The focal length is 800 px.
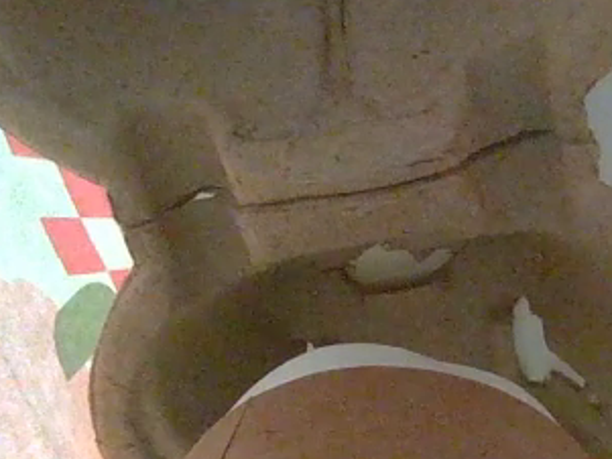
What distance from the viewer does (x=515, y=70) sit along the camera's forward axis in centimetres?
13.1

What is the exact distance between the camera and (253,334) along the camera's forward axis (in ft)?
0.47

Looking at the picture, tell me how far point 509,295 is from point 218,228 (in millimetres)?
52

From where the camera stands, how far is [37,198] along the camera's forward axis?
0.581ft

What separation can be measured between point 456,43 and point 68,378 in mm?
117

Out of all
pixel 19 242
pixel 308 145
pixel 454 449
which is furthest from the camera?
pixel 19 242

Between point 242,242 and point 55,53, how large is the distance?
0.142ft

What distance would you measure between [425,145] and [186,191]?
0.04m

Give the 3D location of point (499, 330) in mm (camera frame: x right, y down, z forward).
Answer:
(34, 18, 137)

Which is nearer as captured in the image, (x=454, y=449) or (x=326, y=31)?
(x=454, y=449)

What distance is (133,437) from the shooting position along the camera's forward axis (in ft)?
0.47

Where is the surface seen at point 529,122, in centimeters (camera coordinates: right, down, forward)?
(3.7, -1.8, 13.3)

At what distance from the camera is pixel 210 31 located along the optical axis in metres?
0.14

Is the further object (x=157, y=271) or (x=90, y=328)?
(x=90, y=328)

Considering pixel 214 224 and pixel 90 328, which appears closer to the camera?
pixel 214 224

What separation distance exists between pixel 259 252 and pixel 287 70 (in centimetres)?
3.1

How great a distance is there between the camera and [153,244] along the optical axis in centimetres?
14.4

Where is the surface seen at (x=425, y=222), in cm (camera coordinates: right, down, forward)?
(2.0, -0.1, 13.4)

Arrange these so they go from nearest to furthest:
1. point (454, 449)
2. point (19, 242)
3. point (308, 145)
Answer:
point (454, 449), point (308, 145), point (19, 242)

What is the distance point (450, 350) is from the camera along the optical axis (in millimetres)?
138

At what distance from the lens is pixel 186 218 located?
144 mm

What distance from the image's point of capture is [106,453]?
5.65 inches
